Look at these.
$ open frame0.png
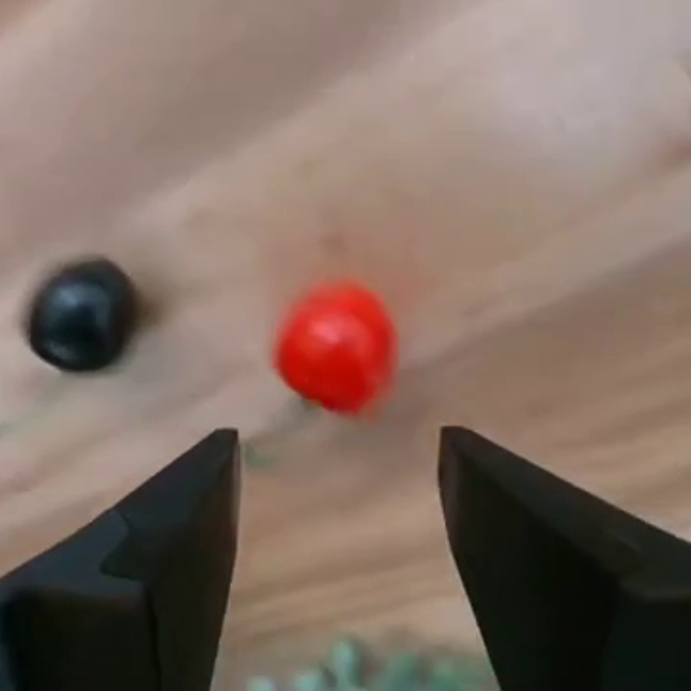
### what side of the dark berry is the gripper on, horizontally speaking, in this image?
right

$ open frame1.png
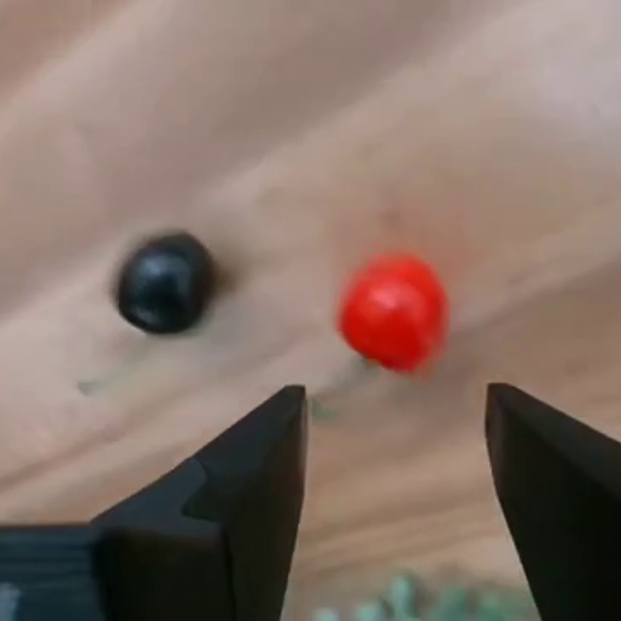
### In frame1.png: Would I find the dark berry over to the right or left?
left

